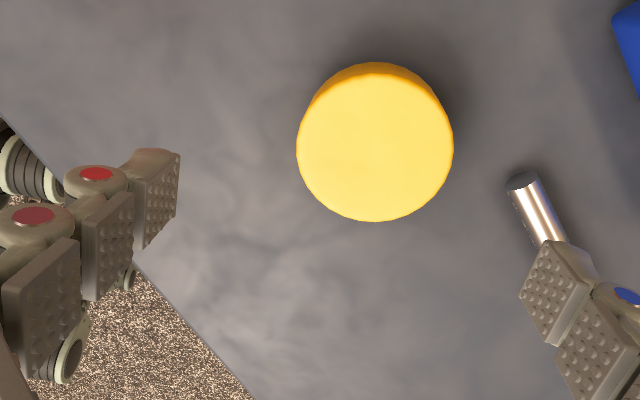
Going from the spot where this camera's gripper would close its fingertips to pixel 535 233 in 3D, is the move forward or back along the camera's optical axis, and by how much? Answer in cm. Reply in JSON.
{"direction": "forward", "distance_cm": 8.1}

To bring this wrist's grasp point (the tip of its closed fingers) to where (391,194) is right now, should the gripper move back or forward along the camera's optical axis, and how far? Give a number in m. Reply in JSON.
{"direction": "forward", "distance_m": 0.062}

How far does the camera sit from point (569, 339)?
12.1cm

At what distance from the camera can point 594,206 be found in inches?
9.29

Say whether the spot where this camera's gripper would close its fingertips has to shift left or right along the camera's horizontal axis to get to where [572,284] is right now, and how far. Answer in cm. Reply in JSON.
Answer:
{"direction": "right", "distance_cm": 5.7}

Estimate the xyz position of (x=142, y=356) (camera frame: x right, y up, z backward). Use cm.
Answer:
(-59.6, -52.5, -154.8)

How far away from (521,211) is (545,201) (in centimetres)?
1.2

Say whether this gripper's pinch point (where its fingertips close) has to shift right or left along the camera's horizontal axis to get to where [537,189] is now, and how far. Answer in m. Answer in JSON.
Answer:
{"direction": "right", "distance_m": 0.092}

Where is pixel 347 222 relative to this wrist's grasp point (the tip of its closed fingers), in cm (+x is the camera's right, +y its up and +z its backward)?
(0.4, -0.4, -10.5)

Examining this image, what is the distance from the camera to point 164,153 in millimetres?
137

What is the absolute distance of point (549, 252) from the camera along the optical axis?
0.461ft

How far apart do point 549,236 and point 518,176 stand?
1.31 inches

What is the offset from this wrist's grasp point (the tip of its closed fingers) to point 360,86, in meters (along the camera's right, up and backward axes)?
(0.005, 0.056, -0.043)

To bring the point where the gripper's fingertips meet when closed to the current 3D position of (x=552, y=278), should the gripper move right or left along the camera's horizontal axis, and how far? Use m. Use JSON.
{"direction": "right", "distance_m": 0.057}

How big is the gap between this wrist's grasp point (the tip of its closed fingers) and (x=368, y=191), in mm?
65

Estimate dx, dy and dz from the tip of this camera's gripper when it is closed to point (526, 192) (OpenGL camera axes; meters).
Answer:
(0.087, 0.012, -0.071)

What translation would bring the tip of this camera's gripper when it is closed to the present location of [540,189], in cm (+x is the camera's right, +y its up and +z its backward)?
(9.4, 1.3, -7.2)

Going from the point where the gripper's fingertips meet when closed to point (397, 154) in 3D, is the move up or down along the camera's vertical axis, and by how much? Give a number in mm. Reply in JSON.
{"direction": "up", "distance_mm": 28}

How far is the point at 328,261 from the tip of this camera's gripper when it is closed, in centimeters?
12.0

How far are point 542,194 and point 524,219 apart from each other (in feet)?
0.051
